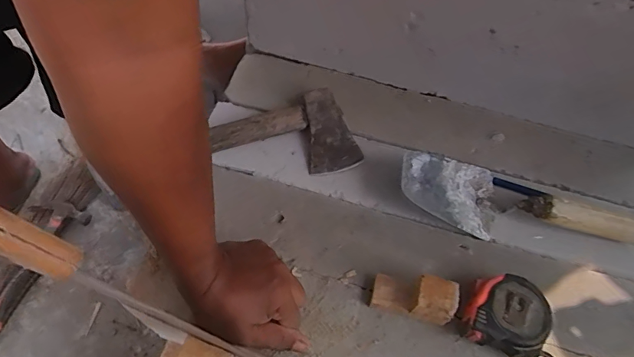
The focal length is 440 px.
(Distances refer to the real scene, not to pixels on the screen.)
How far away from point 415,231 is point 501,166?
155 mm

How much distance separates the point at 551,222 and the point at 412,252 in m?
0.166

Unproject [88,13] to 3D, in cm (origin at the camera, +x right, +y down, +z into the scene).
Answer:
(-10.7, -7.7, 20.2)

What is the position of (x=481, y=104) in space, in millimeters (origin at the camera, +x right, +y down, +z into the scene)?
(229, -103, 637)

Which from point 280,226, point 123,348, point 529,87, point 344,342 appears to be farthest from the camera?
point 123,348

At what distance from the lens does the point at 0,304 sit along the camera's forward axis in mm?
808

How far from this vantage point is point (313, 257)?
520mm

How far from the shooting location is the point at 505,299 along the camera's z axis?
474mm

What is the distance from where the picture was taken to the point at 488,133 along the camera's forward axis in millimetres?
628

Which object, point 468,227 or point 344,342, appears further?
point 468,227

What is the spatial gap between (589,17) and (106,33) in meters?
0.497

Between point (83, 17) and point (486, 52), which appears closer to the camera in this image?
point (83, 17)

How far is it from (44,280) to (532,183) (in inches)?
35.85

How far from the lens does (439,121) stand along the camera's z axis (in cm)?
63.9

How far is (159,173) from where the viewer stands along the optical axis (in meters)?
0.291

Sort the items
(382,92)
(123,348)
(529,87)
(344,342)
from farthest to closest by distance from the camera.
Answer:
(123,348), (382,92), (529,87), (344,342)

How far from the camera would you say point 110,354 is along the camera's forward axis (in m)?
0.825

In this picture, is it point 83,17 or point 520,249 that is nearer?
point 83,17

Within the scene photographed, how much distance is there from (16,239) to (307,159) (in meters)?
0.374

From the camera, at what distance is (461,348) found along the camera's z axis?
486 mm

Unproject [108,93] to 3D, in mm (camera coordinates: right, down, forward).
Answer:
(-117, -47, 241)

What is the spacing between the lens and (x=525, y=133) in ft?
2.067

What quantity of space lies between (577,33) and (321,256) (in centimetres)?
38.2
